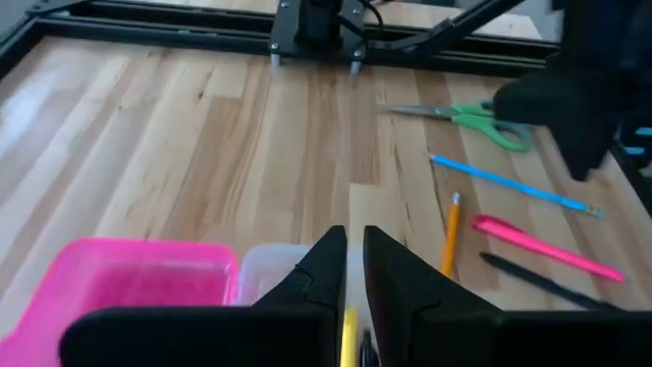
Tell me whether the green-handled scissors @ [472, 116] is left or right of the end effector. Right.
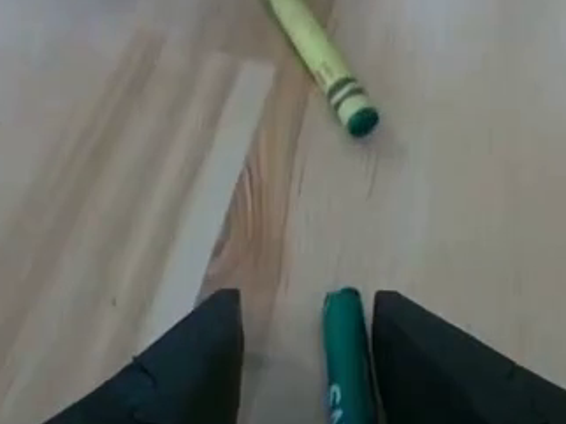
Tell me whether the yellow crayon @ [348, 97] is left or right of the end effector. Right.
